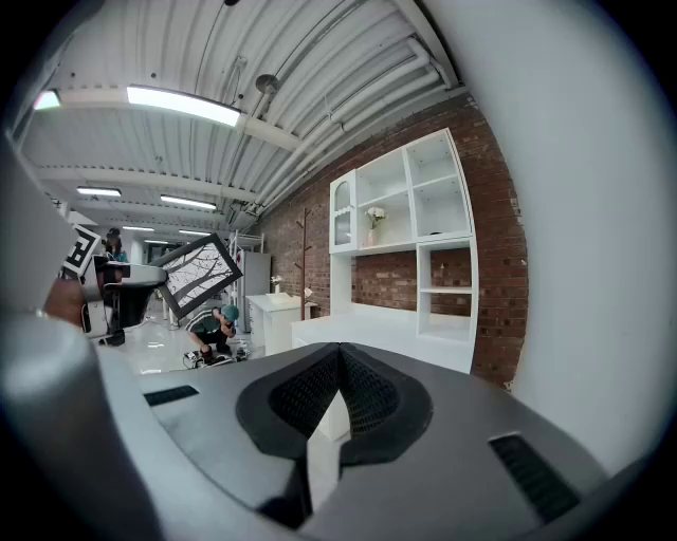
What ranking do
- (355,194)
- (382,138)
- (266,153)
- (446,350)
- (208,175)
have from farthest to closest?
(208,175), (266,153), (382,138), (355,194), (446,350)

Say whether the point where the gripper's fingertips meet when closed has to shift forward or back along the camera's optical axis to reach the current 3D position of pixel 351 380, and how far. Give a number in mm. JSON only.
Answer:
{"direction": "back", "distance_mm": 19}

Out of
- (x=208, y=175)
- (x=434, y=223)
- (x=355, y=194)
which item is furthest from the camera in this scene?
(x=208, y=175)

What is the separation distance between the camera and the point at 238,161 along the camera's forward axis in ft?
7.156

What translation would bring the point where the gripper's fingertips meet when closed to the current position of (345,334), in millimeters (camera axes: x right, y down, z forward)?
(44, 342, 756)

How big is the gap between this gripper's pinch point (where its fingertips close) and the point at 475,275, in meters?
0.786

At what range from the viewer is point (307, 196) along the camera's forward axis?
2287 mm

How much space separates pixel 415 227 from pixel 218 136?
2.783m

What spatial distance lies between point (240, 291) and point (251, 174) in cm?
221.8

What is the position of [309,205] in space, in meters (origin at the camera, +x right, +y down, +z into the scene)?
(-0.427, -0.861, 2.218)

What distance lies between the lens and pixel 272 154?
2115 mm

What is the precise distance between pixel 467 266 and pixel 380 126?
1538 mm

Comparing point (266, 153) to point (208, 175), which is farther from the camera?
point (208, 175)

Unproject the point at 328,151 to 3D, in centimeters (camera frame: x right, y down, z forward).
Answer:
(-12.5, -136.0, 168.4)

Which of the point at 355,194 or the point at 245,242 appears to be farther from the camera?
the point at 245,242

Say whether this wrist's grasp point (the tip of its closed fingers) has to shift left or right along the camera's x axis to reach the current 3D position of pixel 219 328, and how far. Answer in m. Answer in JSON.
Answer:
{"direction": "left", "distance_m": 1.491}

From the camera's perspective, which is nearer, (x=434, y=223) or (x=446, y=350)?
(x=446, y=350)

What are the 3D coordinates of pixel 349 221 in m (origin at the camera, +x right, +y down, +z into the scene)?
(0.080, -0.326, 1.169)

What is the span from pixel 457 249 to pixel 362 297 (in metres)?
0.879

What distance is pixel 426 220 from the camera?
3.072 feet

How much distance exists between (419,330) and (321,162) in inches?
82.02

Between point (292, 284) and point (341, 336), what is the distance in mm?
1799

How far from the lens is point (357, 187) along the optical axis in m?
1.138

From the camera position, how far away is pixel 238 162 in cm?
220.3

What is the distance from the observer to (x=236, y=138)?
169.0 cm

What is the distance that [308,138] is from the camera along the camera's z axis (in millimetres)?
1472

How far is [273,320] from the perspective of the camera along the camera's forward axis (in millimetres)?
1505
